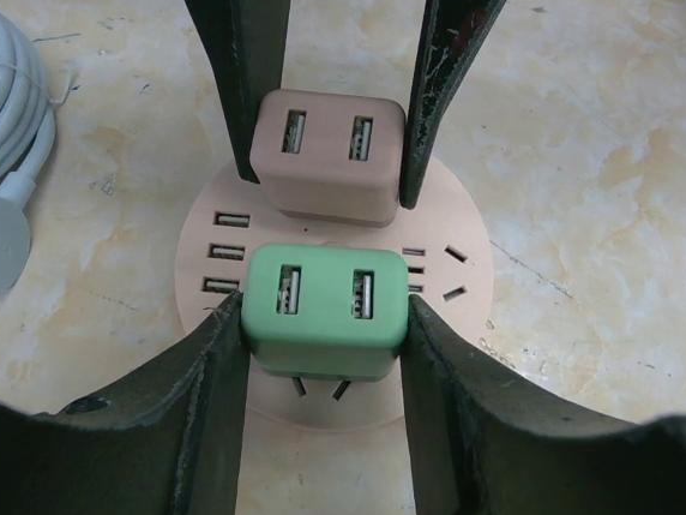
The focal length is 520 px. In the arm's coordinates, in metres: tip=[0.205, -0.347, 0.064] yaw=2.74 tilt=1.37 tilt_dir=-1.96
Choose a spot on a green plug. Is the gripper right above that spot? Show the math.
Green plug: at (326, 293)
Spot straight below the gripper: (326, 307)
Offset right in the picture ≈ 0.001 m
Offset up in the picture ≈ -0.006 m (measured in the arm's xy plane; from this camera angle, the point appears above the landing spot)
Picture right, in the arm's axes = (cos(yaw), sin(yaw)) = (cos(2.74), sin(2.74)) = (-0.920, 0.391)
Picture up, in the arm's axes = (-sin(yaw), cos(yaw)) = (-0.391, -0.920)
Move = offset right × picture right + offset up × picture up = 0.001 × (-0.920, 0.391) + (-0.006) × (-0.391, -0.920) = (0.001, 0.006) m
Goal = tip + move = (0.205, -0.347) + (0.001, 0.006) = (0.206, -0.341) m
Length of the move = √(0.001² + 0.006²) = 0.006 m
Lined up (within 0.02 m)? 0.006 < 0.02, so yes
